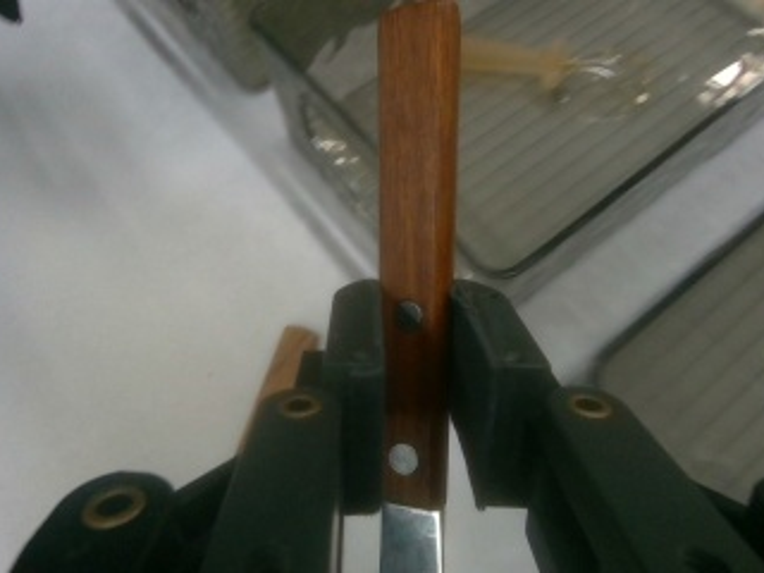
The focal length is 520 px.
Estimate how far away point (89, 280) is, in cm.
25.6
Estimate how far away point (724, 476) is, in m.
0.206
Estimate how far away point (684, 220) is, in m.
0.250
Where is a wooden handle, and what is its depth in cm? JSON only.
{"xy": [421, 27], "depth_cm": 8.1}
